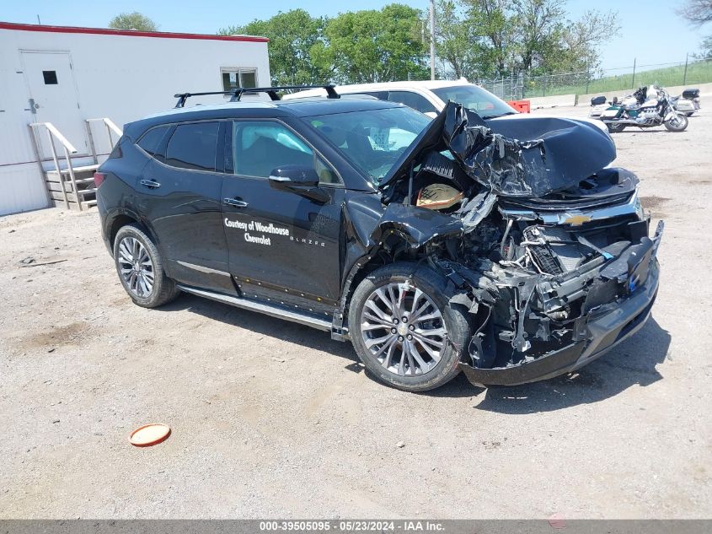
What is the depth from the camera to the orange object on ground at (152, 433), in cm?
387.9
